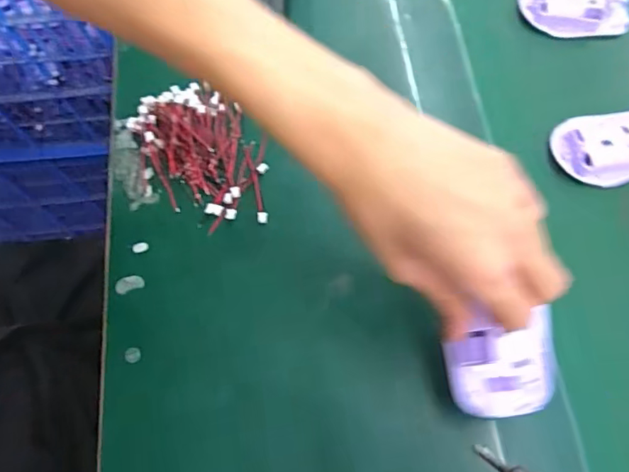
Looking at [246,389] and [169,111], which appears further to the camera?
[169,111]

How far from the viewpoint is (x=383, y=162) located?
226 mm

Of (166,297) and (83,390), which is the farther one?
(83,390)

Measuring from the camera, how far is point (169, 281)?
1.193 ft

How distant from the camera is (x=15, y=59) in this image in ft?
2.074

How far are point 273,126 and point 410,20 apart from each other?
0.278 metres

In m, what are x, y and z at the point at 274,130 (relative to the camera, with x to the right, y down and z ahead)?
(-0.019, -0.050, 0.238)

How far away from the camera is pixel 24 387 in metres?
0.384

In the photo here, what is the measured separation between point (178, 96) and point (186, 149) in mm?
48

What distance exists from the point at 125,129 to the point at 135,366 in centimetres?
19.5

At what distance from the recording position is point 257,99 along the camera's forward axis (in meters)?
0.234

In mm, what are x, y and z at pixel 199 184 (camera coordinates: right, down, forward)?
(-89, -40, 393)

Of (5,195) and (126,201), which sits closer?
(126,201)

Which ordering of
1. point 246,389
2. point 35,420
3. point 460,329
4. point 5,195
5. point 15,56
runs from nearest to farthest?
point 460,329 < point 246,389 < point 35,420 < point 15,56 < point 5,195

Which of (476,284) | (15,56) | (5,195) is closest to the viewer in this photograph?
(476,284)

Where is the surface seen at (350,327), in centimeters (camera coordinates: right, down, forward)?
(2.5, 6.4, 34.2)

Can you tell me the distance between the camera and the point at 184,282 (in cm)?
36.2

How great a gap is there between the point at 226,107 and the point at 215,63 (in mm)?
189

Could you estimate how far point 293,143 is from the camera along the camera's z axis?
0.237 metres

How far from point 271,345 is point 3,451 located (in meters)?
0.206

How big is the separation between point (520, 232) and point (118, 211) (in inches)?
11.79

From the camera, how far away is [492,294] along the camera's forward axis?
225 millimetres

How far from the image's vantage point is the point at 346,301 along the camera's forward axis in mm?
347
